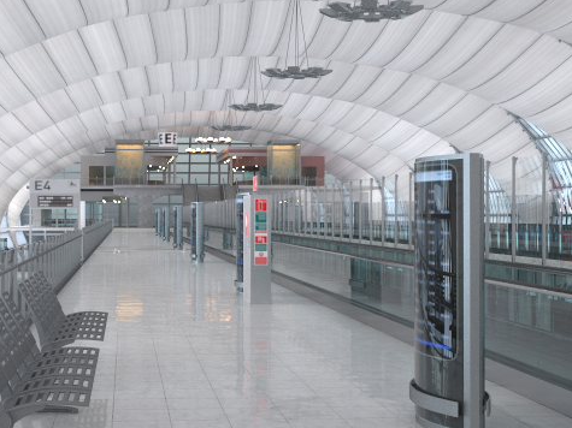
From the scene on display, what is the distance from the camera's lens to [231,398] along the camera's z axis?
8.59 metres

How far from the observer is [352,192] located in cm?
2314

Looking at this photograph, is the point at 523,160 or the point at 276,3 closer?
the point at 523,160

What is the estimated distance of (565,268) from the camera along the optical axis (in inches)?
454

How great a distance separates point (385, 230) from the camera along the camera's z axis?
2019 cm

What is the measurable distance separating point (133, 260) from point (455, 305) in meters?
28.0

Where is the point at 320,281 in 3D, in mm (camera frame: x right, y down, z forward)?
(584, 1163, 18407)

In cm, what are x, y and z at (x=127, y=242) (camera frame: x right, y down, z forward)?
(-860, 153, 5724)

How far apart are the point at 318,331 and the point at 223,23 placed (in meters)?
51.5

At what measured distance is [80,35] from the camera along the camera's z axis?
61.2m

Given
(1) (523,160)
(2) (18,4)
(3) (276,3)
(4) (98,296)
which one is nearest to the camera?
(1) (523,160)

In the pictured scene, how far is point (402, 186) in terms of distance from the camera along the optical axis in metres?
19.0

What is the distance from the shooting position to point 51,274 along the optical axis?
63.8 feet

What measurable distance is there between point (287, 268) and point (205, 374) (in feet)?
40.4

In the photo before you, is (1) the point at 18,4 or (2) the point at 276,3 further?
(2) the point at 276,3

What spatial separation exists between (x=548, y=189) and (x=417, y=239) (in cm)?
539

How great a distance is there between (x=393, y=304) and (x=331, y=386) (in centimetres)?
438

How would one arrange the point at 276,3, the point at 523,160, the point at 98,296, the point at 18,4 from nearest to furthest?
the point at 523,160 < the point at 98,296 < the point at 18,4 < the point at 276,3

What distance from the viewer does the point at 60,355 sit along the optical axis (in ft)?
25.1

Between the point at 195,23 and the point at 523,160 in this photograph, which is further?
the point at 195,23

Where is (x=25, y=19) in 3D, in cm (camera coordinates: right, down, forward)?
(-1133, -848, 4570)

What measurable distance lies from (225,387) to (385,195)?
11.5 metres

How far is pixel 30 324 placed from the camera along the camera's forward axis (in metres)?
14.0
